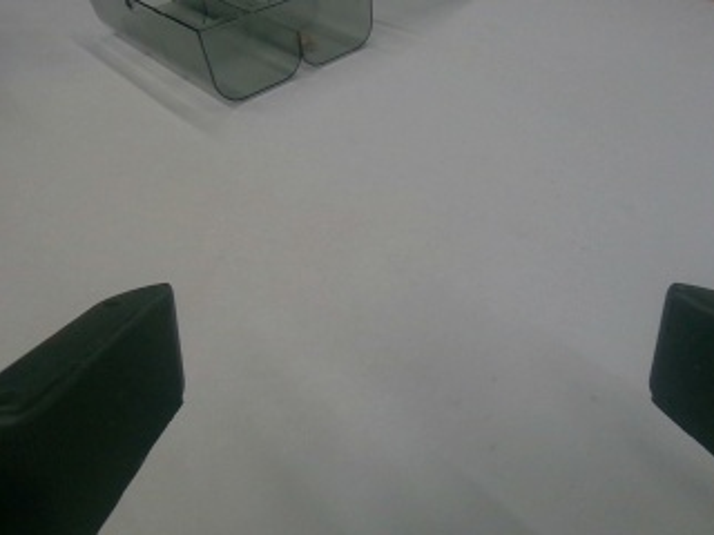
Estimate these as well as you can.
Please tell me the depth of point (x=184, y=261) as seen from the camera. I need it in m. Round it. 0.20 meters
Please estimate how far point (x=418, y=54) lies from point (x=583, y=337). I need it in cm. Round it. 23 centimeters
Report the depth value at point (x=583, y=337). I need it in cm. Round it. 16 centimeters
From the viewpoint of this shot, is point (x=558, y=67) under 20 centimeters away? no
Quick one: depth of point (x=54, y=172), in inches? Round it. 10 inches
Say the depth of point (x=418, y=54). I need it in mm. 319 millimeters
